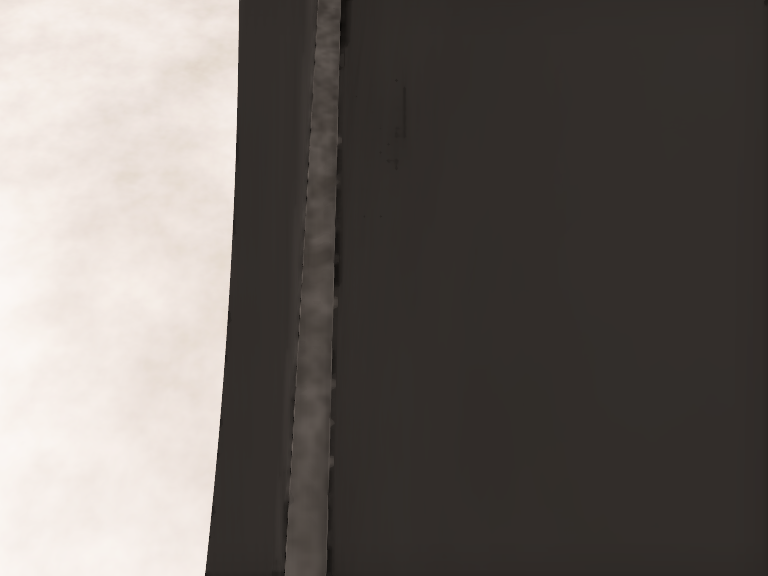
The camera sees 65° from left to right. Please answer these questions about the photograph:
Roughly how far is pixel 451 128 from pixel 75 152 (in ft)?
3.795

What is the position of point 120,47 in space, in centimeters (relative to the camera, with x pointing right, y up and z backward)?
(-59.9, 54.7, -137.4)

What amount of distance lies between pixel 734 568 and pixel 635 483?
24 mm

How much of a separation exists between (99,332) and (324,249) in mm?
417

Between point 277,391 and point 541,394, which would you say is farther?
point 541,394

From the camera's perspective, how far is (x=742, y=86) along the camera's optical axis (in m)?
0.082

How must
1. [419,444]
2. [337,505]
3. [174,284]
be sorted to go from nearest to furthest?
[419,444] → [337,505] → [174,284]

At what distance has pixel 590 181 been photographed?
4.92 inches

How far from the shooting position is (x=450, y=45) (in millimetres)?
263

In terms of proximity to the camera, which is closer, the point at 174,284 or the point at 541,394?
the point at 541,394

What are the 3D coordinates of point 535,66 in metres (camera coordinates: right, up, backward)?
(0.040, 0.059, -0.160)

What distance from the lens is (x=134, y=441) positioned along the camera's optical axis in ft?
3.010

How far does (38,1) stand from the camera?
141.6cm

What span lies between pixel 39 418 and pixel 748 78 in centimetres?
103.6

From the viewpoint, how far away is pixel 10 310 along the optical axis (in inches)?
39.39

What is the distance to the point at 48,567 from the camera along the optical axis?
814 mm

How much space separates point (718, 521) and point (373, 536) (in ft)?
1.187

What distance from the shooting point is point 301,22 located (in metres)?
0.087

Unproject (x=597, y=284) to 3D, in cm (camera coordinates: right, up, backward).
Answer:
(4.2, 0.1, -11.9)

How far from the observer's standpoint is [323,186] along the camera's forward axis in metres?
1.241

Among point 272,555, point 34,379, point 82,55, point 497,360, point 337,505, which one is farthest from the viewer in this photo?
point 82,55

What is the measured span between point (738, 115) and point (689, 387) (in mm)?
39

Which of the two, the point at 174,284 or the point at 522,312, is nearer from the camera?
the point at 522,312
